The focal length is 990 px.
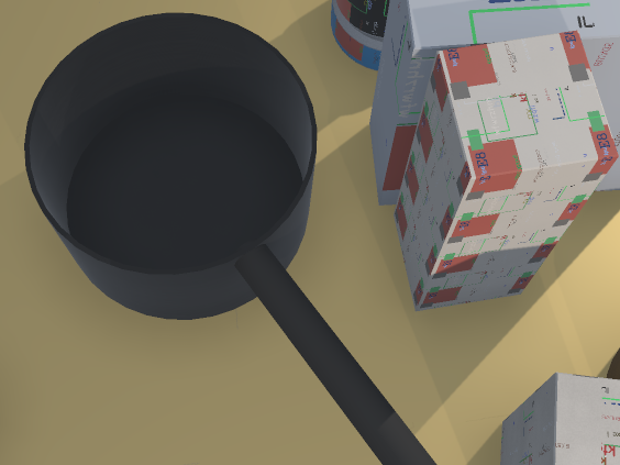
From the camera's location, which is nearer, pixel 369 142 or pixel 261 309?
pixel 261 309

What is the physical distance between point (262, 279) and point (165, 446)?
0.448 ft

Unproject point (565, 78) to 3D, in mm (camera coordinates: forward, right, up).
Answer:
(467, 120, 72)

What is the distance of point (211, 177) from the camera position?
66.2cm

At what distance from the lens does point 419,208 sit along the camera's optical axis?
22.44 inches

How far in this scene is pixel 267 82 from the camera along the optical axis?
631 mm

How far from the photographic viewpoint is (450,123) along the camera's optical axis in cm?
46.7

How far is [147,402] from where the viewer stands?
609 millimetres

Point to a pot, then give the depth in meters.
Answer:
(195, 186), 0.659 meters

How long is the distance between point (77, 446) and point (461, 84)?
1.054 feet

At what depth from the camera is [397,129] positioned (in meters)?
0.560

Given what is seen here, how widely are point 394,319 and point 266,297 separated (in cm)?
12.6

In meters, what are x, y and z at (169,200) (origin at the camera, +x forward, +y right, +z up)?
(0.655, -0.093, 0.021)

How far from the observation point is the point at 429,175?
0.530 metres

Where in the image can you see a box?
[499, 166]

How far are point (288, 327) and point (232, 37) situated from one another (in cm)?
19.4

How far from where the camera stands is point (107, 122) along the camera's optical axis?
673 millimetres
